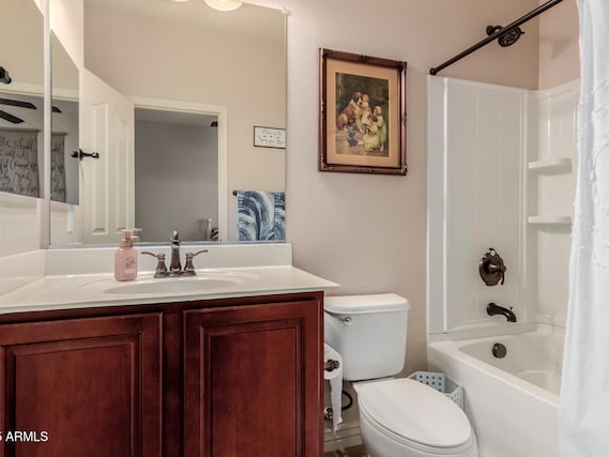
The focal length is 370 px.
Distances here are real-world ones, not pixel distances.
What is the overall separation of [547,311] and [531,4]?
6.26 ft

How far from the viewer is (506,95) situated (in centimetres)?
216

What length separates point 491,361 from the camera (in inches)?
79.3

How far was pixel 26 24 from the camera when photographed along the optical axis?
4.08 ft

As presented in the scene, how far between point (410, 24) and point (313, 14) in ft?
1.82

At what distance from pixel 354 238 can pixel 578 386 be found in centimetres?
107

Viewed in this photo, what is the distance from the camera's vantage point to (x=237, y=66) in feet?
5.53

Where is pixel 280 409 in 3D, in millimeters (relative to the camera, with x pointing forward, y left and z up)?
(1141, 72, -558)

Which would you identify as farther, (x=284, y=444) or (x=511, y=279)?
(x=511, y=279)

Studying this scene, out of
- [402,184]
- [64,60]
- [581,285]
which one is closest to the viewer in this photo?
[581,285]

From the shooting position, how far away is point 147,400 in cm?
101

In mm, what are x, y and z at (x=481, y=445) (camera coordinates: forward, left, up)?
(1647, -799, -982)

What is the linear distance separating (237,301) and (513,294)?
1.80m

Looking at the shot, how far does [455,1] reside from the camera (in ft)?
6.72

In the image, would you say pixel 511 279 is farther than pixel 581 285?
Yes

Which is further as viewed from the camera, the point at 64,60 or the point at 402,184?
the point at 402,184

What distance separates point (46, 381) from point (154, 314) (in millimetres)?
292

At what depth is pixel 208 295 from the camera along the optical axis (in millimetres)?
1077

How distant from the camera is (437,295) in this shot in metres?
2.02

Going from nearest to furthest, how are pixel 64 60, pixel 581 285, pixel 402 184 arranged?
pixel 581 285, pixel 64 60, pixel 402 184

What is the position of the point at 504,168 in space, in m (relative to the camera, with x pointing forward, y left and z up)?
(2.15, -1.18, 0.35)

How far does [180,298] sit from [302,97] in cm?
114

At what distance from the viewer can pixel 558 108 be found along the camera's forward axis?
2.16 meters
